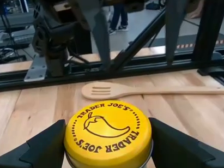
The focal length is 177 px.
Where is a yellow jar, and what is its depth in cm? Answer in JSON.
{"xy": [107, 139], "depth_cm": 8.6}
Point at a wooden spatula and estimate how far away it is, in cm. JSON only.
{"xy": [151, 91], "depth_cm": 37.5}
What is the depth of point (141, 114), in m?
0.099
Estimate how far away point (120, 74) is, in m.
0.436
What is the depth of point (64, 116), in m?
0.339
